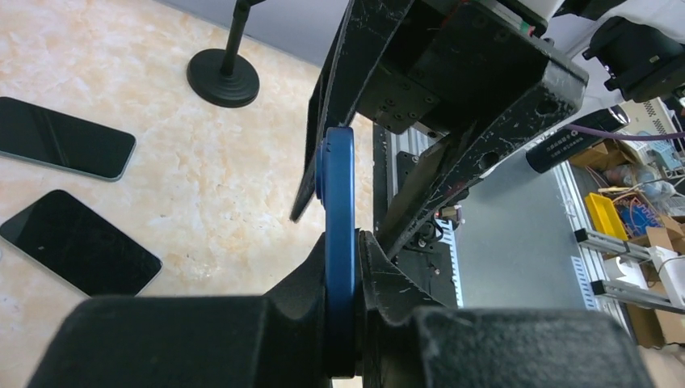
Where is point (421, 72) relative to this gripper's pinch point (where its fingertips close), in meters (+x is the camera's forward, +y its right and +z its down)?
(0.011, 0.034, -0.075)

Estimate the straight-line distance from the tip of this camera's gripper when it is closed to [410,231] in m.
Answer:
0.044

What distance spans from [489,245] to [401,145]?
10.22 inches

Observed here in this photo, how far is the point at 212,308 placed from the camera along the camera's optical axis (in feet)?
0.108

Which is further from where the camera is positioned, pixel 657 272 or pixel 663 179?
pixel 663 179

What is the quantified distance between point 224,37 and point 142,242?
0.396m

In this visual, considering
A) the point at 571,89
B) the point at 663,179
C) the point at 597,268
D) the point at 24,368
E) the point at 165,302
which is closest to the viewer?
the point at 165,302

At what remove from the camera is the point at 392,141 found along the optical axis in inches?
27.24

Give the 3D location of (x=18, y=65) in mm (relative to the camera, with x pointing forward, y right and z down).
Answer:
(437, -416, -163)

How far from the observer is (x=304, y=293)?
82 mm

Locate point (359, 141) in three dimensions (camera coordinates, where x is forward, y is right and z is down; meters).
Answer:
(0.652, 0.020, -0.099)

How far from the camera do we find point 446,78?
0.158 m

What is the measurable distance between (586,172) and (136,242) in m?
3.300

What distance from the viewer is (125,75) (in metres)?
0.498

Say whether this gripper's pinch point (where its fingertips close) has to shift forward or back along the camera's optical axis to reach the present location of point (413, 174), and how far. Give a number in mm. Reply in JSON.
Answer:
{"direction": "forward", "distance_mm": 50}

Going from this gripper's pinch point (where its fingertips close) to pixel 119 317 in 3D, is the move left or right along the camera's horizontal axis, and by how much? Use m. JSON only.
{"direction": "left", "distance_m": 0.021}

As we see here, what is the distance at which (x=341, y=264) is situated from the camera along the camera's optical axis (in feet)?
0.307

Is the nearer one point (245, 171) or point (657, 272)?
point (245, 171)

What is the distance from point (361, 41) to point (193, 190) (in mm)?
395

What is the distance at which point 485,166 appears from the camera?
0.526ft

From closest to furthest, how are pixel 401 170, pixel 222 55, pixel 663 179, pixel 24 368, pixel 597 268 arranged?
1. pixel 24 368
2. pixel 222 55
3. pixel 401 170
4. pixel 597 268
5. pixel 663 179

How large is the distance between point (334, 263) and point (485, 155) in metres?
0.098

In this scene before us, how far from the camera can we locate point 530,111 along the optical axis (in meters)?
0.138

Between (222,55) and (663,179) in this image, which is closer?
(222,55)

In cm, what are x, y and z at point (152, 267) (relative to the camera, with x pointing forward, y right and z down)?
(39.6, -22.4, 8.3)

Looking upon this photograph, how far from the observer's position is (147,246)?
41.1 cm

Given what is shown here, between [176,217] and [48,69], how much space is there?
0.261 meters
